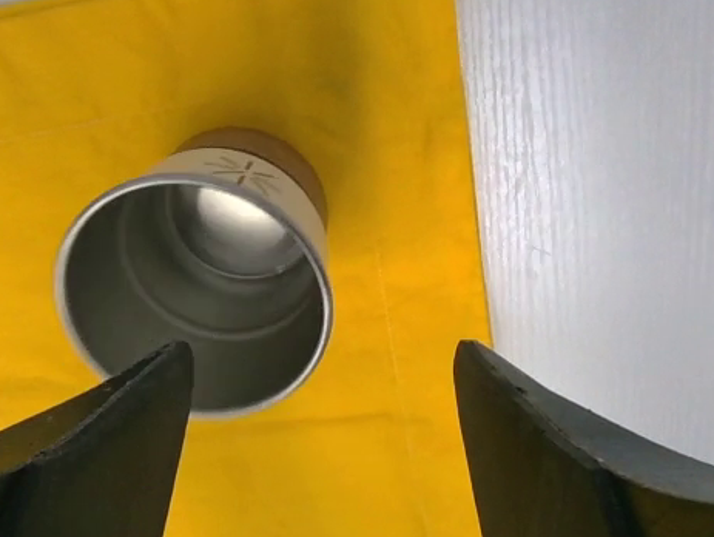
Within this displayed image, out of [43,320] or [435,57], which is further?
[43,320]

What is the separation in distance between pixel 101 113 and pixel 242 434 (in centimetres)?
15.8

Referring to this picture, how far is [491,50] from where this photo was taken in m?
0.22

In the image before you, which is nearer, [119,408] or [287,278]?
[119,408]

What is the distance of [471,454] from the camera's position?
135 millimetres

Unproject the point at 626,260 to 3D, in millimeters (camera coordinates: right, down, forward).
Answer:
(111, -3, 251)

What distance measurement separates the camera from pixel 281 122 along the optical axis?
22.5cm

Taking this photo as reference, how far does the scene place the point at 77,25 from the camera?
210 millimetres

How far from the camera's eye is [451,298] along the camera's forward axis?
25.7cm

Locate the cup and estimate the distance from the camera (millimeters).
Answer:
(193, 301), 220 millimeters

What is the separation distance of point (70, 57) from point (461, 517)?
0.28 meters

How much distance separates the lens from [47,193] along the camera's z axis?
0.24 meters

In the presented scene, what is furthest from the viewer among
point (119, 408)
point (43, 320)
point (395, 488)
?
point (395, 488)

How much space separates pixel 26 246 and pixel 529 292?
21.2cm

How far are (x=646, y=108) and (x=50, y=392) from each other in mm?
282

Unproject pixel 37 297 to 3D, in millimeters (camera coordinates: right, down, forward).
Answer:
(-139, 12, 257)

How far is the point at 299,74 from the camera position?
0.22 m

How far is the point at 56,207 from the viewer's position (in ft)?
0.79
